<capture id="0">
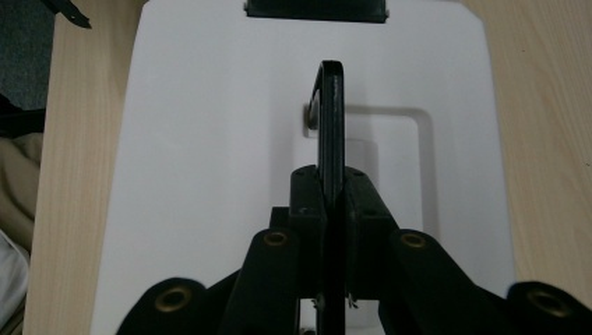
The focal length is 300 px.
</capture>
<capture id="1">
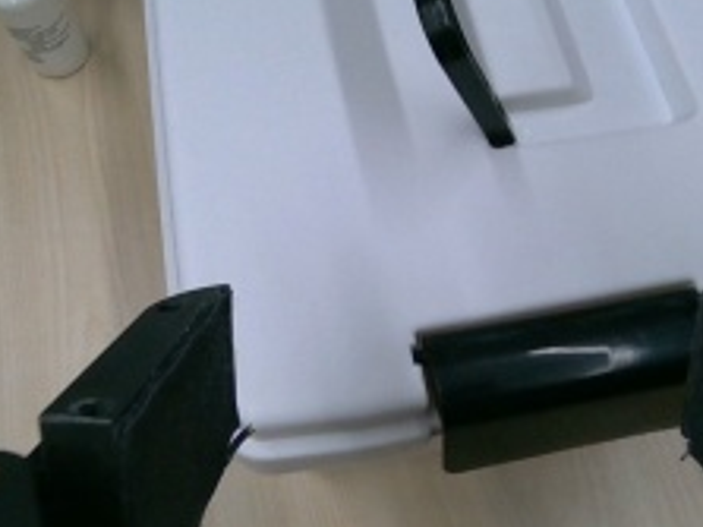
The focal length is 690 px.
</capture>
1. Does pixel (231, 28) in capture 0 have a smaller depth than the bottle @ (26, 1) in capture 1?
yes
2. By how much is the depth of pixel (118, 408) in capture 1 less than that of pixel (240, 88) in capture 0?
0.057 meters
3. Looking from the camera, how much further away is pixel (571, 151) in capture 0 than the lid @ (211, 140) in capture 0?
0.175 meters
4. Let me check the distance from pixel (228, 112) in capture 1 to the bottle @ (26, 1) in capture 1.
0.201 meters
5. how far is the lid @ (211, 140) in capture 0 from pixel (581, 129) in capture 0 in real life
0.364 meters
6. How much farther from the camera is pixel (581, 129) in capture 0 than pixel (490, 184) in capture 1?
0.129 meters
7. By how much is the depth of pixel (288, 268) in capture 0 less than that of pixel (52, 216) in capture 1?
0.272 meters
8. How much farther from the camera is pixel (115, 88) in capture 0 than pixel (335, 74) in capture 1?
0.103 meters
